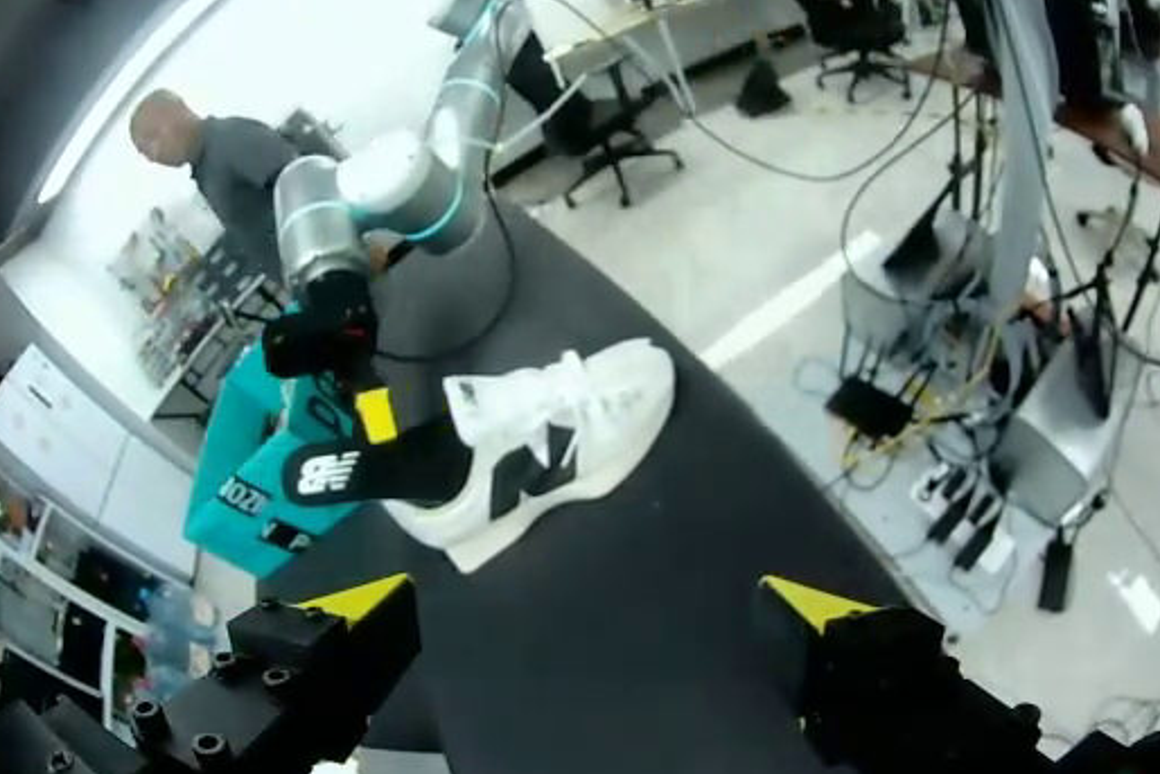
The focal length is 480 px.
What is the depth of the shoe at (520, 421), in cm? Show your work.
Real size ≈ 12.9 cm
Edge pixels: (495, 377), (567, 502)
Apparent size = √((567 − 495)² + (502 − 377)²) = 144 px
Distance = focal length × real size ÷ apparent size = 480 × 12.9 ÷ 144 = 43.0 cm
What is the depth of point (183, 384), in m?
2.815
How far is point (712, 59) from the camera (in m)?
3.038
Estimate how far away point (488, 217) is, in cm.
94.2
